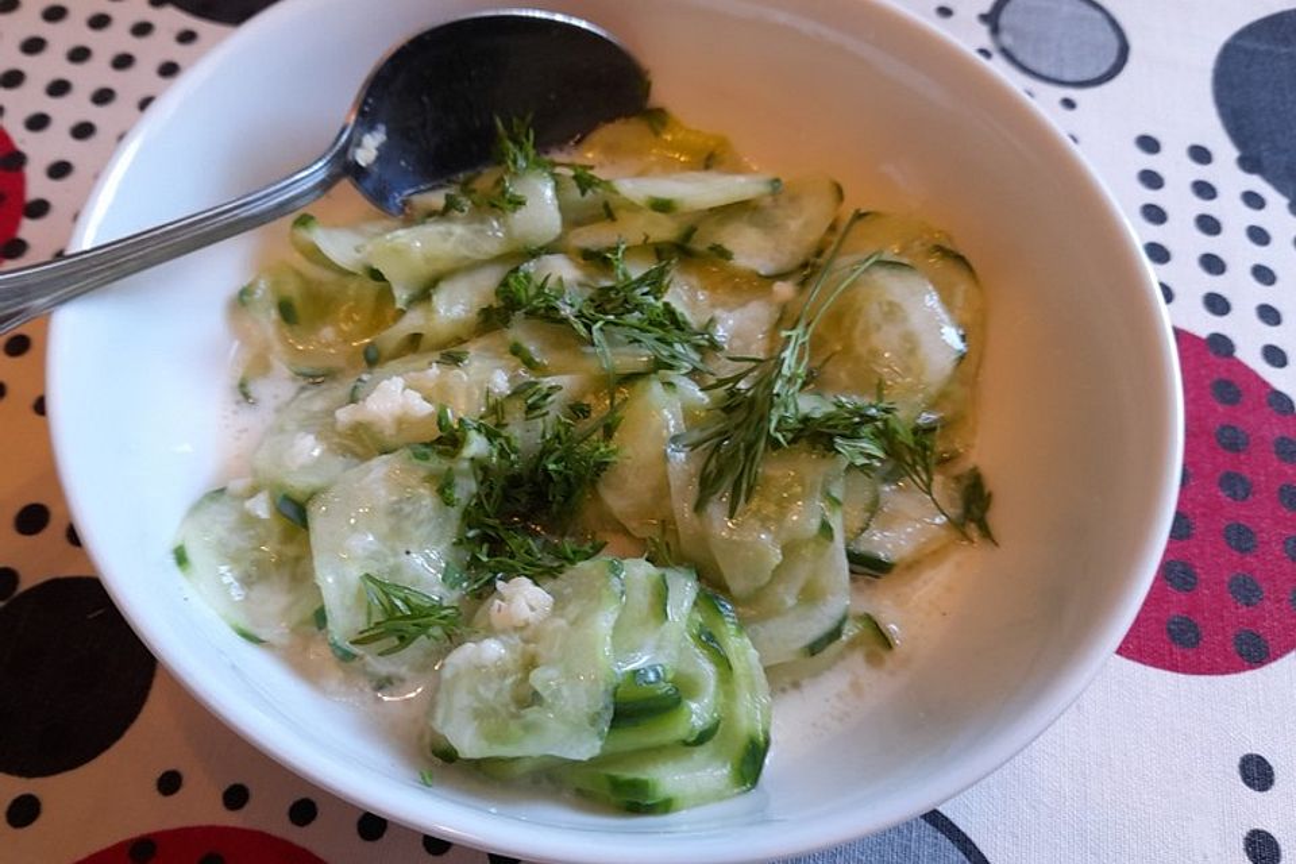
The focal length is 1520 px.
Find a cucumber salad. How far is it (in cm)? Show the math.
Location: (600, 454)
Edge pixels: (174, 555), (978, 359)
Span in the image = sqrt((978 - 174)^2 + (555 - 359)^2) = 828 px
Real span: about 16.0 cm
Distance = focal length * real span / span in the image = 1520 * 16.0 / 828 = 29.4 cm
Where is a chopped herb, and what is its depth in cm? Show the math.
Location: (402, 616)
Edge pixels: (367, 612), (459, 624)
Span in the image = sqrt((459 - 367)^2 + (624 - 612)^2) = 93 px
Real span: about 1.7 cm
Distance = focal length * real span / span in the image = 1520 * 1.7 / 93 = 27.8 cm
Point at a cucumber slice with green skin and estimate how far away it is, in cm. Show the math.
Location: (389, 544)
Edge pixels: (362, 658), (411, 452)
Span in the image = sqrt((411 - 362)^2 + (658 - 452)^2) = 212 px
Real span: about 3.9 cm
Distance = focal length * real span / span in the image = 1520 * 3.9 / 212 = 28.0 cm
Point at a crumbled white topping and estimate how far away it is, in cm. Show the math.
Location: (385, 408)
Edge pixels: (335, 419), (425, 400)
Span in the image = sqrt((425 - 335)^2 + (419 - 400)^2) = 92 px
Real span: about 1.8 cm
Distance = focal length * real span / span in the image = 1520 * 1.8 / 92 = 29.7 cm
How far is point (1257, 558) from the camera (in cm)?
32.3
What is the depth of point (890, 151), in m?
0.342
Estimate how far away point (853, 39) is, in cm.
33.1
